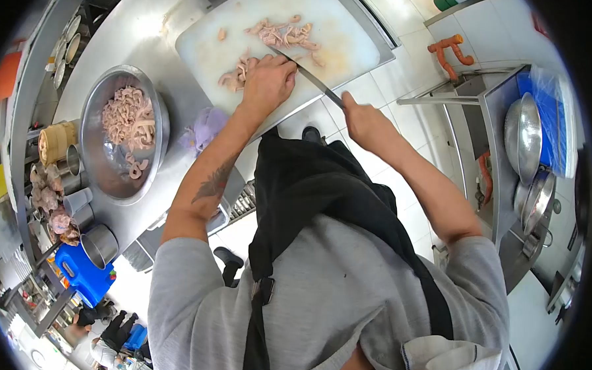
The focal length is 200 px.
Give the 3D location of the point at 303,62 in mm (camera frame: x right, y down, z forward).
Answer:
(20, -263, 381)

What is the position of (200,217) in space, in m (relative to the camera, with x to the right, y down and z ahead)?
(-0.170, 0.058, 0.334)

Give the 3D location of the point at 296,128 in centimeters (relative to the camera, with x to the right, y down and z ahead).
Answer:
(0.8, -36.7, 128.9)

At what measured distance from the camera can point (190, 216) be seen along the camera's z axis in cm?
31.0

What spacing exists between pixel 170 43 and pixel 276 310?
29.23 inches

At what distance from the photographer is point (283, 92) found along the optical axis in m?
0.351

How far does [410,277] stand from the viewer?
186 millimetres

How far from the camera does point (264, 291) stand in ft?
0.572

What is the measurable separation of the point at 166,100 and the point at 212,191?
0.303 metres

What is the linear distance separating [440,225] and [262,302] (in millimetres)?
305

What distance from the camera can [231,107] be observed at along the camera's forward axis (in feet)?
1.362

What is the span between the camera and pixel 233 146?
345 millimetres

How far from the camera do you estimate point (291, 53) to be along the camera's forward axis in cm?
37.5

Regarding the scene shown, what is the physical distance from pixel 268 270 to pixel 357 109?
0.296 meters

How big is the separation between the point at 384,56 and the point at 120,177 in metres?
0.820

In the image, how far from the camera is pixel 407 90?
1.234 metres

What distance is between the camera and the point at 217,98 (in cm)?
40.9
